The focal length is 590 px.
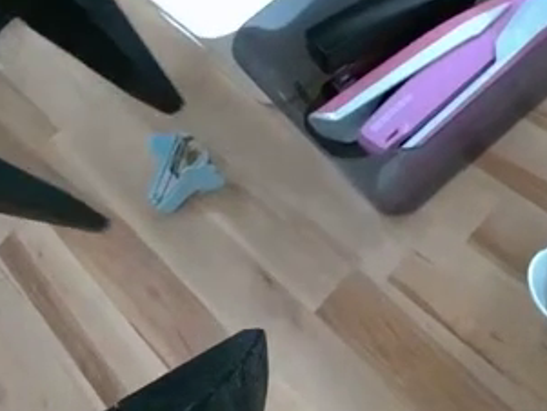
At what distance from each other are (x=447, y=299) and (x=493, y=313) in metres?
0.028

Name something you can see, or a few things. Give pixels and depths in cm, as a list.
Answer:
- pink stapler [431, 75]: 36.0 cm
- grey bin [424, 153]: 33.9 cm

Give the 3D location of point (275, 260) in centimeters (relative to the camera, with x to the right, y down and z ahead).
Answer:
(0.2, 3.6, 39.1)

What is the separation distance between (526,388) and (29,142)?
17.76 inches

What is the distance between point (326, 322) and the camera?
354 mm

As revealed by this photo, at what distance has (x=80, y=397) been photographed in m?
0.408

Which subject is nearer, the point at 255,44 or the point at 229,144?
the point at 255,44

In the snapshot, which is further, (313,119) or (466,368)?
(313,119)

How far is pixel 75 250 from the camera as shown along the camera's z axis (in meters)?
0.472

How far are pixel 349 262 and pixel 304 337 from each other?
0.054 m

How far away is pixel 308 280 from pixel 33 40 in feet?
1.316

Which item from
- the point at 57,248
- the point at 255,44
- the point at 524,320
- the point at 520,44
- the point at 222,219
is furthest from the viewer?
the point at 57,248

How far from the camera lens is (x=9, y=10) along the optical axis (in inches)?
8.43

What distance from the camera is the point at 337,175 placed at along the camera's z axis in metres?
0.399

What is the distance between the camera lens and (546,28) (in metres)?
0.332

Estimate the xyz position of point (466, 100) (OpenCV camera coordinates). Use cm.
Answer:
(11.3, -6.2, 33.6)

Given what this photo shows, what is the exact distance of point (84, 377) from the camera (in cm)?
41.5

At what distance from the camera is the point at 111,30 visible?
19.9 cm
